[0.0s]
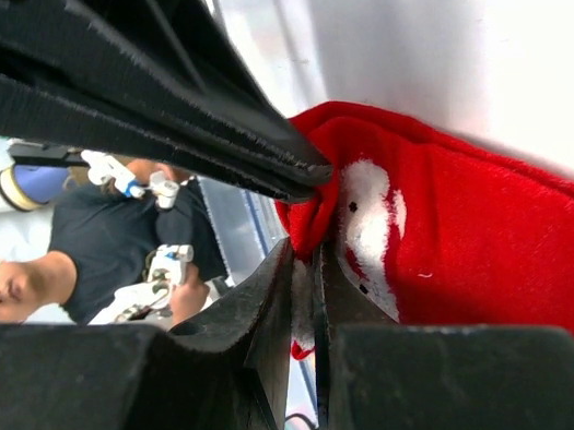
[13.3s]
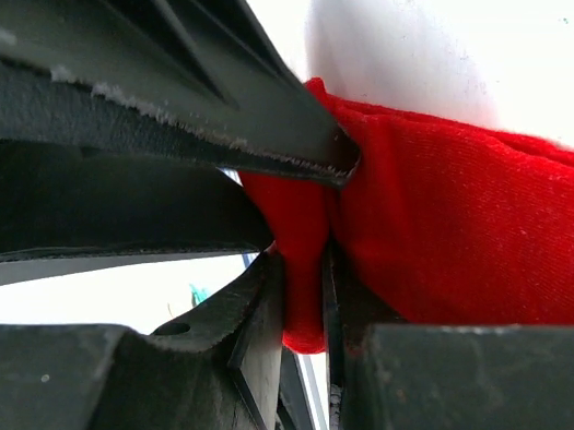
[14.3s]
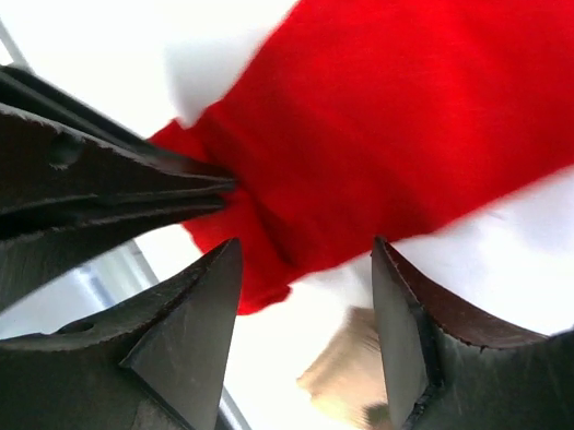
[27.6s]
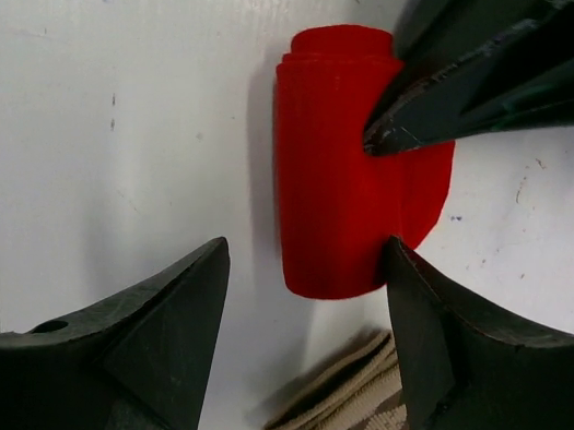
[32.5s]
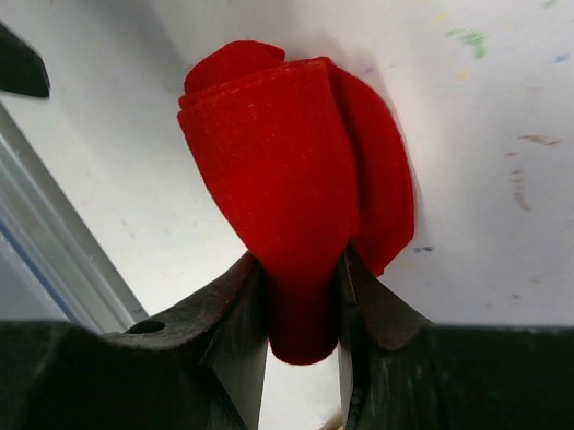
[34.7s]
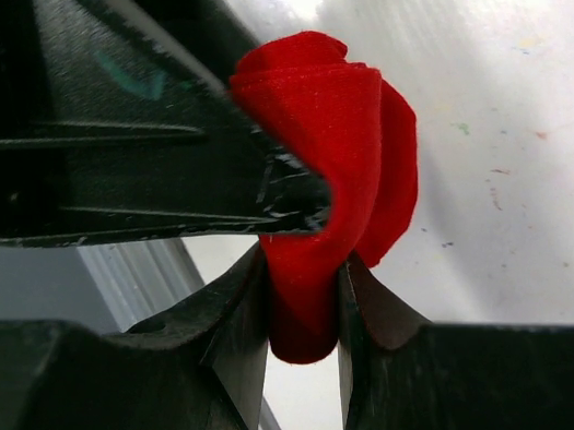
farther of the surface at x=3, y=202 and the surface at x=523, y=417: The surface at x=3, y=202
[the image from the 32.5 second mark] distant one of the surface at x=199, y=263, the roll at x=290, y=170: The surface at x=199, y=263
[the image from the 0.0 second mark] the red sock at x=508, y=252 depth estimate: 8.5 cm
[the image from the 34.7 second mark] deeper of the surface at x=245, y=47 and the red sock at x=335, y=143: The surface at x=245, y=47
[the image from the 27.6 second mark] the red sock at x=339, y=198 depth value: 13.9 cm
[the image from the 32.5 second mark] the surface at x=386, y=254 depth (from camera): 14.0 cm
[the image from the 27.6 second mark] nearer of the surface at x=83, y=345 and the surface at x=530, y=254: The surface at x=83, y=345
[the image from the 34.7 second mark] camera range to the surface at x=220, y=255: 32.3 cm
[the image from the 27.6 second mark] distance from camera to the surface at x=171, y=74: 14.2 cm
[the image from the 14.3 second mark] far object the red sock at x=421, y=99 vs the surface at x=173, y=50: The surface at x=173, y=50
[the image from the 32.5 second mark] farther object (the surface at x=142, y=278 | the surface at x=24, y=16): The surface at x=142, y=278
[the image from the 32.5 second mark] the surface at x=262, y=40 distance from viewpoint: 13.2 cm
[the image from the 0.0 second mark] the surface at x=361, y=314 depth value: 8.3 cm
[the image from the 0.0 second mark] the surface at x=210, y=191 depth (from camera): 69.4 cm
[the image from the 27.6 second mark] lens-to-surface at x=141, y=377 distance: 8.3 cm
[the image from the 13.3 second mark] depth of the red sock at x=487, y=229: 8.3 cm
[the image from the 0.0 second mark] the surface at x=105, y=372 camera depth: 3.6 cm
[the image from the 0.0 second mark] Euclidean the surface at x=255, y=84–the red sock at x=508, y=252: 8.5 cm
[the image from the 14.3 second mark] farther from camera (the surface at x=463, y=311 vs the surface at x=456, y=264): The surface at x=456, y=264
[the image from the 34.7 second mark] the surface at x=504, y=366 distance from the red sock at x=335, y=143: 7.9 cm
